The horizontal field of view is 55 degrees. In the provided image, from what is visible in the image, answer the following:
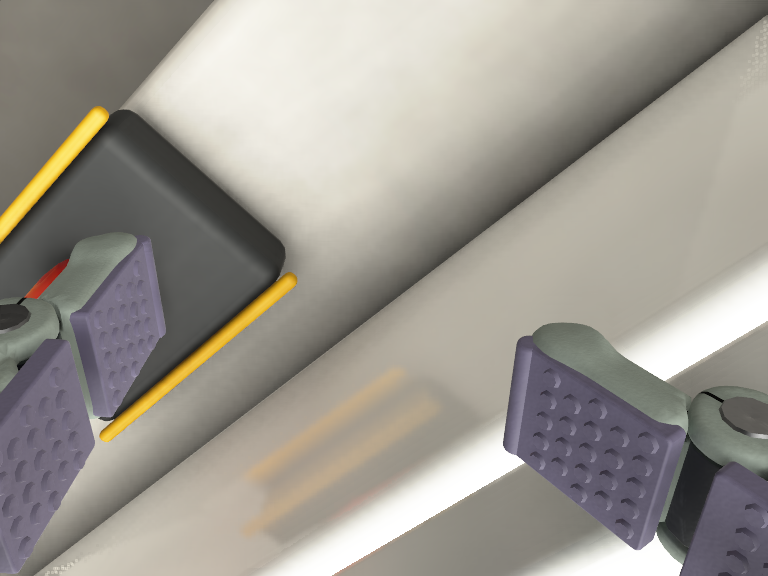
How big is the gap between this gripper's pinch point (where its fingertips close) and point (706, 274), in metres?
0.108

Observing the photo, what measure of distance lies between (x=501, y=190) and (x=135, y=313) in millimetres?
227

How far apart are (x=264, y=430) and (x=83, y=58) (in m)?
0.864

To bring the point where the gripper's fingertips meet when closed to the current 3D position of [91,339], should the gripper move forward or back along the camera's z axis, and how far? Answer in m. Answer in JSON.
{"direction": "back", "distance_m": 0.021}

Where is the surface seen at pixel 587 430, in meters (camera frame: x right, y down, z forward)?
(0.029, 0.020, 0.105)

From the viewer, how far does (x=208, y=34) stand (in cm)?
30.4

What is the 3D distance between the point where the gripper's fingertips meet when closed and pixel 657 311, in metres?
0.102

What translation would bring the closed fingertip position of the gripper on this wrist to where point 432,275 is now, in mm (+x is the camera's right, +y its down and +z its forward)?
(18, -9, 202)

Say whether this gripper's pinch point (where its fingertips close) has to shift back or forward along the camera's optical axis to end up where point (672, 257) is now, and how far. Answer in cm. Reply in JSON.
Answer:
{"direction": "forward", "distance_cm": 8.1}

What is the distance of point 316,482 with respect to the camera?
0.289m

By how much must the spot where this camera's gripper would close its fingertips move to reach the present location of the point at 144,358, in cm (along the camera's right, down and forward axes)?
(-5.1, 1.0, 0.1)

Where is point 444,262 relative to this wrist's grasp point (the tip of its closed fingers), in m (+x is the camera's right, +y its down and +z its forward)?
(0.024, -0.015, 0.204)

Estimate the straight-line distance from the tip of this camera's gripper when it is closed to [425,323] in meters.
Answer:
0.174

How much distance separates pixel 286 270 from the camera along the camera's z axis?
1.184ft

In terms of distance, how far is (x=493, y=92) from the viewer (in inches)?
12.14

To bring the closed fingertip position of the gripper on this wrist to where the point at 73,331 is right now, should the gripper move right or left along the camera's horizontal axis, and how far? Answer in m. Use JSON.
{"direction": "left", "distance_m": 0.055}

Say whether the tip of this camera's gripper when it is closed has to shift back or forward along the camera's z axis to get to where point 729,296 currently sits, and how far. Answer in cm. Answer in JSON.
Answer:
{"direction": "forward", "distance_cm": 5.8}

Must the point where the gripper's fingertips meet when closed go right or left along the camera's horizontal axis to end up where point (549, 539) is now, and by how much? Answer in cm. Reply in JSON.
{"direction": "right", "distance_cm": 2.4}

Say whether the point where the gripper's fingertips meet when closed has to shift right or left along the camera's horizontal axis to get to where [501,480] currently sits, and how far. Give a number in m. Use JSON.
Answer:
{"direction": "right", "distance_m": 0.019}

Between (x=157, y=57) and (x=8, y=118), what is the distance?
26.0 centimetres
